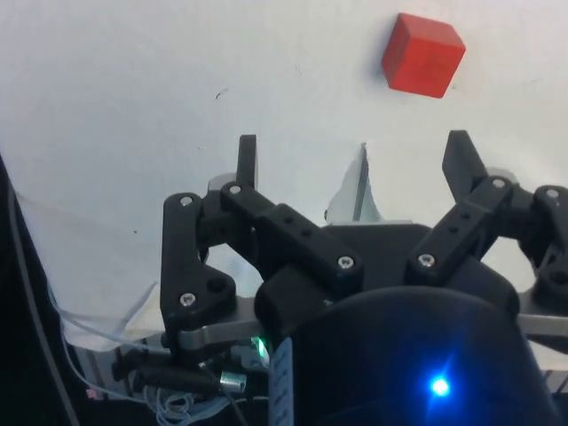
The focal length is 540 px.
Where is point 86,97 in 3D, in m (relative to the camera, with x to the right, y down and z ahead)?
(-0.190, -0.120, 0.520)

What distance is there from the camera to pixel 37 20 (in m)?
0.47

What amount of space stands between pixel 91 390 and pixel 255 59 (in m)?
0.63

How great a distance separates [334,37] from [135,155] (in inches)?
9.30

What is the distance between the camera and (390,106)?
537 mm

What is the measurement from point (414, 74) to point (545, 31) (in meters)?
0.14

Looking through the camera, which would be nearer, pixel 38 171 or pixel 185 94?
pixel 185 94

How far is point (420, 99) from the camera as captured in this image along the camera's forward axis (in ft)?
1.75

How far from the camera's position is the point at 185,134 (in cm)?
55.1

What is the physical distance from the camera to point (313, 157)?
22.63 inches

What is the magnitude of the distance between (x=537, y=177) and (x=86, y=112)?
48.2cm

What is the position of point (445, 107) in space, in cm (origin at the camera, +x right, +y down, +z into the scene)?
(15.9, -11.4, 54.0)

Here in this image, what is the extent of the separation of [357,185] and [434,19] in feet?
0.63

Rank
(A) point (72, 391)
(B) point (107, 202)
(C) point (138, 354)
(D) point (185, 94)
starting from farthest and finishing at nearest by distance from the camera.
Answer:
(A) point (72, 391), (C) point (138, 354), (B) point (107, 202), (D) point (185, 94)

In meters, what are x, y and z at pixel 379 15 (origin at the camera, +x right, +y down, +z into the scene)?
(0.082, -0.182, 0.477)

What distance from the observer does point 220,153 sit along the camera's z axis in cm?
56.7

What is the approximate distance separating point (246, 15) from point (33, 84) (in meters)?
0.21

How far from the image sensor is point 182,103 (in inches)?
20.78

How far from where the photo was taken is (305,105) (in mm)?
533

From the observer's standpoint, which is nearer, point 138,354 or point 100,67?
point 100,67

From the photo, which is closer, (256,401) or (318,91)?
(318,91)

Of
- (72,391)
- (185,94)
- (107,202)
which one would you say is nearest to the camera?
(185,94)

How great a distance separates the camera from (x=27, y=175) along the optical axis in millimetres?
579
